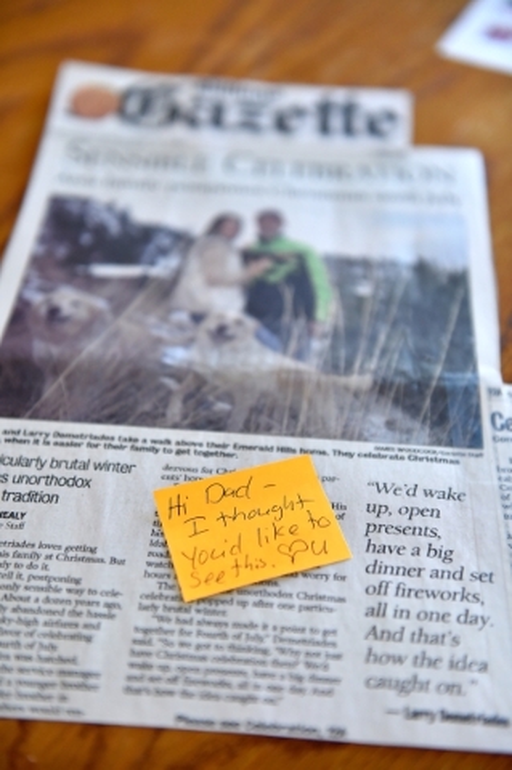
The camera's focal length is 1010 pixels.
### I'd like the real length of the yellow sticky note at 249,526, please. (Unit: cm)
It's about 5 cm long.

